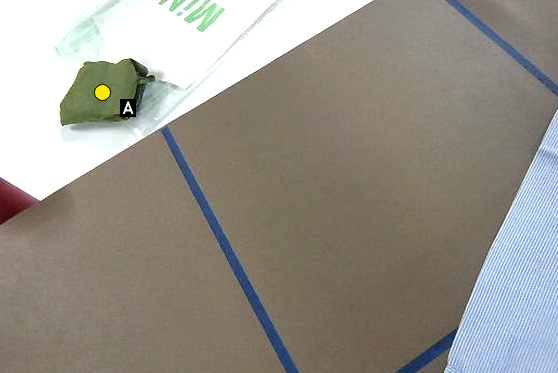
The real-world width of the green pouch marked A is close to 127 mm.
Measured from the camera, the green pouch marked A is 793 mm away.
